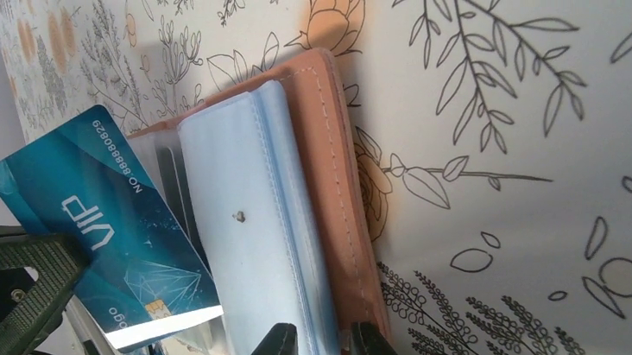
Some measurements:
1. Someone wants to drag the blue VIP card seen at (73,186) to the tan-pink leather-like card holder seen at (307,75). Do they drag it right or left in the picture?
right
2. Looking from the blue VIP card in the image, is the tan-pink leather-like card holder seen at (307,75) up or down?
up
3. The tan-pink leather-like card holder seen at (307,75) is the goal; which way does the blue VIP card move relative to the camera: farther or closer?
closer
